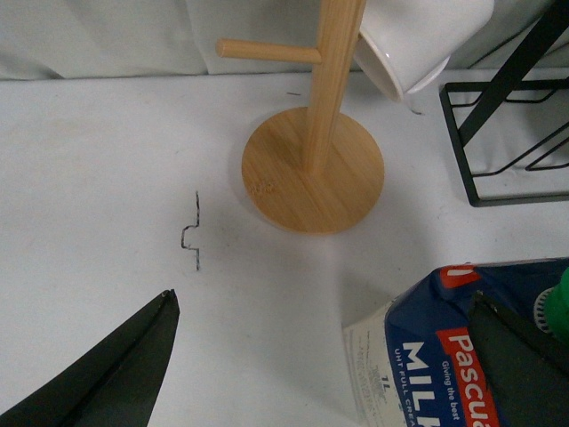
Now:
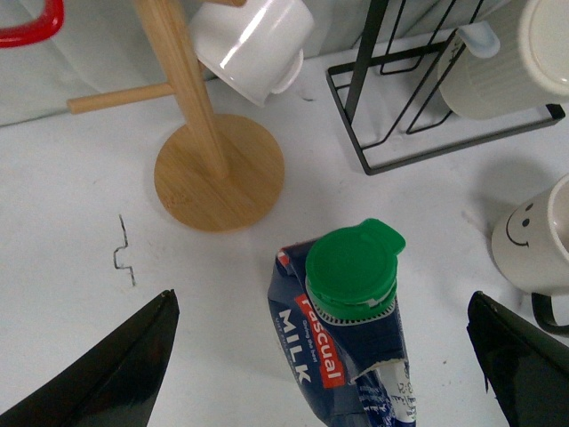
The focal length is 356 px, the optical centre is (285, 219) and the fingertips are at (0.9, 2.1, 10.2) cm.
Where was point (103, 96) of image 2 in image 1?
[253, 44]
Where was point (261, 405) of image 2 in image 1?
out of view
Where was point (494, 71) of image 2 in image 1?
out of view
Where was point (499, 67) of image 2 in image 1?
out of view
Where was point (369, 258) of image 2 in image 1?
out of view
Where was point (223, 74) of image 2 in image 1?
[380, 49]
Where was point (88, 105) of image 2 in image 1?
[237, 50]
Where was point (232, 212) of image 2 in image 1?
[320, 213]
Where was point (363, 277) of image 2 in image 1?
out of view
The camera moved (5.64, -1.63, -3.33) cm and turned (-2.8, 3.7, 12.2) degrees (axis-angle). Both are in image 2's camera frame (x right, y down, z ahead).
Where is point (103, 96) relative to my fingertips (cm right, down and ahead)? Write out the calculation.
Match in image 1: (253, 44)
Lens distortion: small
Corrected for the turn = (253, 44) rotated by (2.8, -3.7, -12.2) degrees = (189, 34)
Parallax in x = 189 - 103 = 86 px
Pixels from centre = 189 - 285 = -96 px
Depth = (focal length * move right - pixels from centre * move ahead) / parallax = (356 * 5.64 - (-96) * (-3.33)) / 86 = (2007.84 - 319.68) / 86 = 1688.16 / 86 = 19.6 cm
Right of the camera ≈ -10.1 cm
Down from the camera ≈ -6.9 cm
From the fingertips = (right, down, depth) - fingertips = (-10.1, -6.9, 19.6) - (0.9, 2.1, 10.2) = (-11.0, -9.0, 9.4) cm
Is that point where the fingertips would close? no
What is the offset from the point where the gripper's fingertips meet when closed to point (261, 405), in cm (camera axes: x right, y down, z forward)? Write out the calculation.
Match in image 1: out of view, so can't triangulate
Depth by eye ≈ 29.3 cm
Right of the camera = (x - centre x) * depth / focal length = (261 - 285) * 29.3 / 356 = -2.0 cm
Down from the camera = (y - centre y) * depth / focal length = (405 - 219) * 29.3 / 356 = 15.3 cm
From the fingertips = (right, down, depth) - fingertips = (-2.0, 15.3, 29.3) - (0.9, 2.1, 10.2) = (-2.9, 13.2, 19.1) cm
Is that point where the fingertips would close? no
